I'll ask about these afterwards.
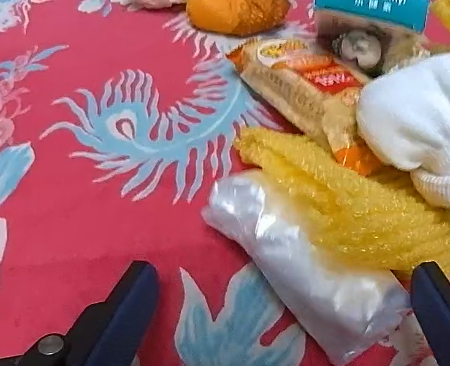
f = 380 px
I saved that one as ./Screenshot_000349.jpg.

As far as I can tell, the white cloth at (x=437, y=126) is 10.7 cm from the camera.
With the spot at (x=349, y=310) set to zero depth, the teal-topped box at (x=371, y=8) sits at 4.2 cm.
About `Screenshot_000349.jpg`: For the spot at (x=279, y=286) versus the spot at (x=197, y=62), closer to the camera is the spot at (x=279, y=286).
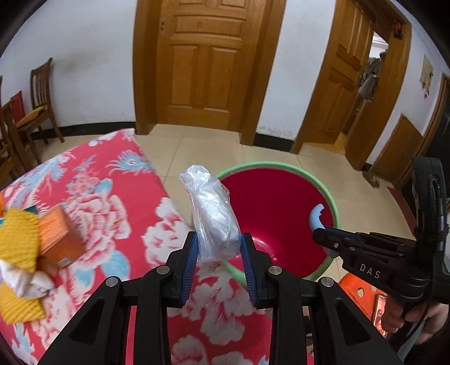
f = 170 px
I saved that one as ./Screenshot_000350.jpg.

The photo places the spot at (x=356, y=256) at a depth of 9.3 cm.
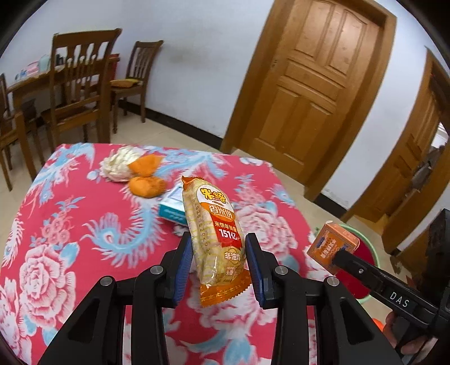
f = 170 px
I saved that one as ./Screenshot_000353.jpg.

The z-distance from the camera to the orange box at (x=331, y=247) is 15.9 cm.
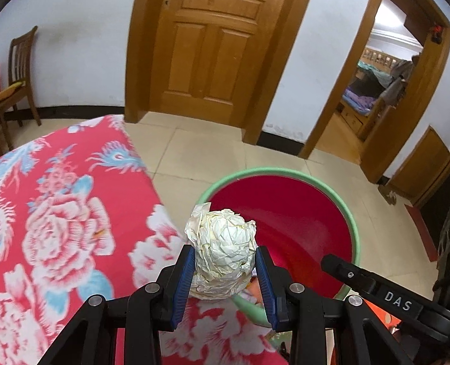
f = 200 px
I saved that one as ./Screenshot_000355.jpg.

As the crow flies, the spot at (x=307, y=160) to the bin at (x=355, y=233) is 134.6 cm.
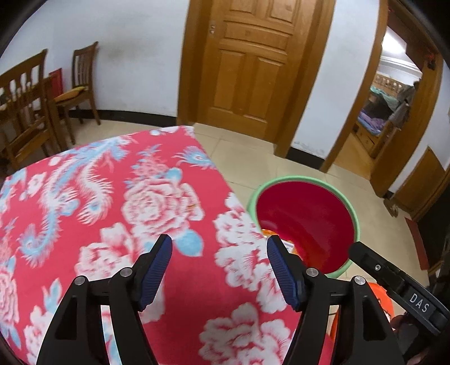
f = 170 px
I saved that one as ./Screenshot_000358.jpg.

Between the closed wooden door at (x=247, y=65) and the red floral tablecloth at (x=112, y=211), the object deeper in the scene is the closed wooden door.
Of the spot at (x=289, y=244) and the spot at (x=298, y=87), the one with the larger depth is the spot at (x=298, y=87).
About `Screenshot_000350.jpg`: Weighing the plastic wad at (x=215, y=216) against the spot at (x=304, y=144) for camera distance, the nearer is the plastic wad at (x=215, y=216).
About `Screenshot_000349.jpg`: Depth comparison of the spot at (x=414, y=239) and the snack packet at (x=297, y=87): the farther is the snack packet at (x=297, y=87).
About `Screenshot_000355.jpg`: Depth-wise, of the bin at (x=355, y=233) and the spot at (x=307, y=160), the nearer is the bin at (x=355, y=233).
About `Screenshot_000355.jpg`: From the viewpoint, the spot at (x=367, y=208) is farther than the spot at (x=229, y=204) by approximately 94.1 cm.
